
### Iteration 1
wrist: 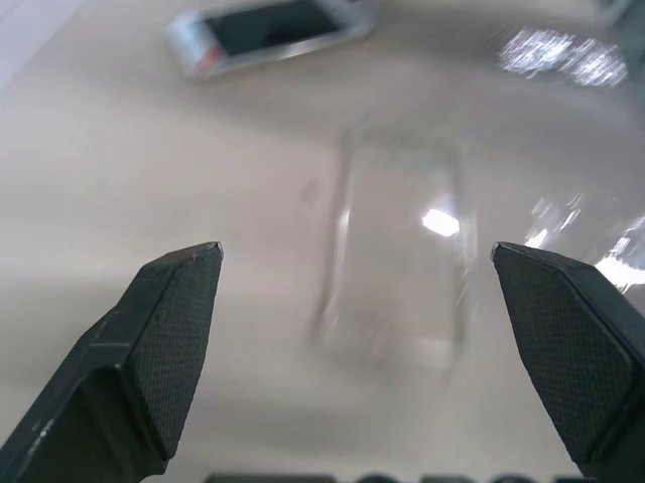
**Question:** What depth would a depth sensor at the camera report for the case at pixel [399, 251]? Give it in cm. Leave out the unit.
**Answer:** 16.9


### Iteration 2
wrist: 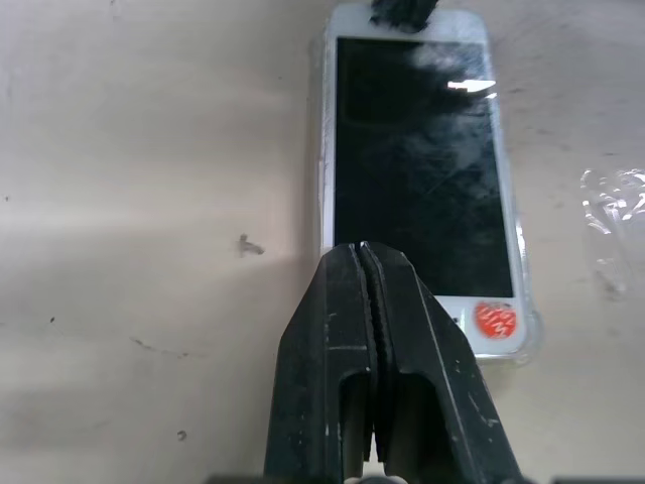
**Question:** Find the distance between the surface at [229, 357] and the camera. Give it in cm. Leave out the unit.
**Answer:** 10.4

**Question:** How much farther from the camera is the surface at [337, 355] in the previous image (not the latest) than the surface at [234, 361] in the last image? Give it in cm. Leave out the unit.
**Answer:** 3.8

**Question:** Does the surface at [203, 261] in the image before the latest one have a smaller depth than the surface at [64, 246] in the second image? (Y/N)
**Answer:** Y

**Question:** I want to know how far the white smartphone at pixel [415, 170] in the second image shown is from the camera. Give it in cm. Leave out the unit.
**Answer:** 11.9

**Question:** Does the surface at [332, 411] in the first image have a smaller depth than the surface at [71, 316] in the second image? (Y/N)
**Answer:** N

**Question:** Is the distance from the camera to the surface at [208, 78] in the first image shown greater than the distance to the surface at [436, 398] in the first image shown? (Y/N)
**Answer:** Y

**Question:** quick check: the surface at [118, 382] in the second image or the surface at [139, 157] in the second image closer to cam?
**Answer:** surface at [118, 382] in the second image

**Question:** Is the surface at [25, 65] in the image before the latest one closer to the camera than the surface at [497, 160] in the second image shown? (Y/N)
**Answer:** N

